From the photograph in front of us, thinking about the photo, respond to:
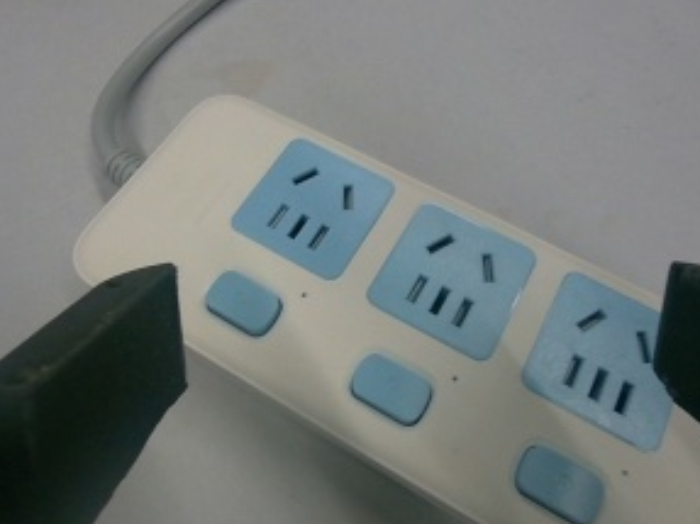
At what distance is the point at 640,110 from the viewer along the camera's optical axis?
7.48 inches

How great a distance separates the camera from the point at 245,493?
0.142 m

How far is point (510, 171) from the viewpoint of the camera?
18.1cm

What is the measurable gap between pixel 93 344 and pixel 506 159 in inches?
5.93

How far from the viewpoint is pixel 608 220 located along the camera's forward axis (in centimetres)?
17.2

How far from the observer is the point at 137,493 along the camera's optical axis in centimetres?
14.3

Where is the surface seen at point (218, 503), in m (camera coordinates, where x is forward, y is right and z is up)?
(0.142, -0.034, -0.064)

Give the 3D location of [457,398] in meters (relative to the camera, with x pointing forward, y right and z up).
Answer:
(0.122, 0.025, -0.032)

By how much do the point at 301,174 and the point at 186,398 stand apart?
2.81 inches

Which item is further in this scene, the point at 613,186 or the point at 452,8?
the point at 452,8

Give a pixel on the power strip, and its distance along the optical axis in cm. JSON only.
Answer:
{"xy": [406, 315], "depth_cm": 13.1}

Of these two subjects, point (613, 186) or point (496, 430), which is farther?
point (613, 186)

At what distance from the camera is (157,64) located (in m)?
0.205

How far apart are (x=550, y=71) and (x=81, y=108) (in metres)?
0.176

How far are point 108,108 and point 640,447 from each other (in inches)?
7.36

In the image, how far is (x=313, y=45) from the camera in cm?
20.7

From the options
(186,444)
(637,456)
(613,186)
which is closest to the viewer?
(637,456)

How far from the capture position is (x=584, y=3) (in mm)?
213
